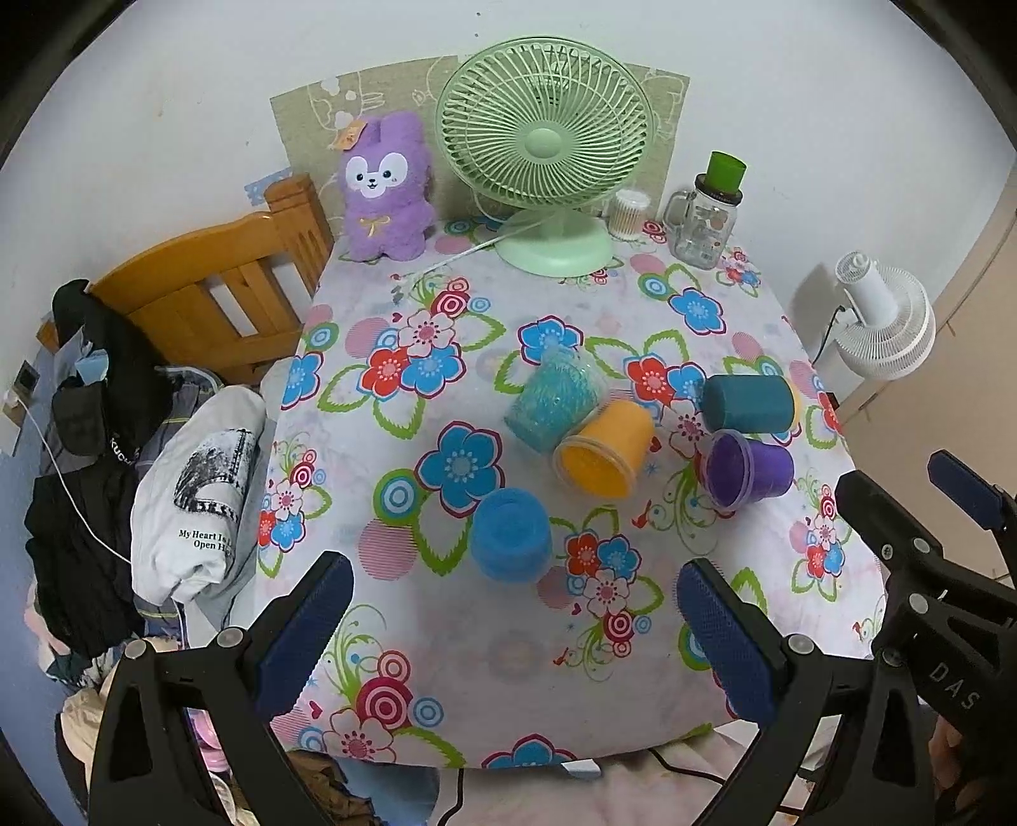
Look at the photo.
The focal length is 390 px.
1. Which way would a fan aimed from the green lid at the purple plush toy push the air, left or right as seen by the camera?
Left
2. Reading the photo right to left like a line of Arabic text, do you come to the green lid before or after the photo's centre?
Before
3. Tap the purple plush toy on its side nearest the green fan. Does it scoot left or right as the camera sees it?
Left
